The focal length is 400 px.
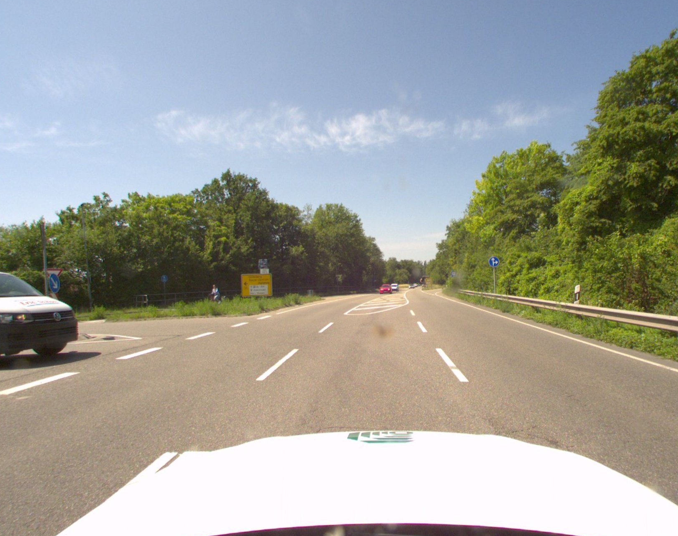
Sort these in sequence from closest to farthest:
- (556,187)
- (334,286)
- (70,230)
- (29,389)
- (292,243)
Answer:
(29,389) → (556,187) → (70,230) → (292,243) → (334,286)

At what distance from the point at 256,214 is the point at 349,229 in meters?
23.9

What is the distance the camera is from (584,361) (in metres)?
6.85

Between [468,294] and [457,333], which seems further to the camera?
[468,294]

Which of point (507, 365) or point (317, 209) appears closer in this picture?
point (507, 365)

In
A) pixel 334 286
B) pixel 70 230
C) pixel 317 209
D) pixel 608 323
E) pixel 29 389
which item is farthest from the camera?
pixel 317 209

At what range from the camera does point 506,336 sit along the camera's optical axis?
10291 mm

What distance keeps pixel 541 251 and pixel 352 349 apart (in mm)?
19950

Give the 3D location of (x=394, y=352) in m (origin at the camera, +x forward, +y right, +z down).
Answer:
(8.42, 1.20, 1.76)

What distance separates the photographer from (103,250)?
3362cm

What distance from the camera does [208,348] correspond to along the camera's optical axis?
31.7 ft

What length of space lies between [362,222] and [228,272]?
124ft

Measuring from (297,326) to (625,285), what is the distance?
10855mm

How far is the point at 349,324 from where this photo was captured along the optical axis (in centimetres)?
1409

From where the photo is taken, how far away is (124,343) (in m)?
11.1

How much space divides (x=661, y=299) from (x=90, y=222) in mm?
43224

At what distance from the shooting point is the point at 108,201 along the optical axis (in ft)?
132

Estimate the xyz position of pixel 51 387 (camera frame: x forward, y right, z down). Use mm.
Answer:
(6291, -4177, 1736)

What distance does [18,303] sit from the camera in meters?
8.38

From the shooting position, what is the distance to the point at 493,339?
31.7 feet

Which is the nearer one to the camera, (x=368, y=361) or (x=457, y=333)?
(x=368, y=361)

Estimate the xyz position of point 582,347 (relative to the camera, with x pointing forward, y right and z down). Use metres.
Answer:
(8.24, 5.29, 1.70)

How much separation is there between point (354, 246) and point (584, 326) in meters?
56.9
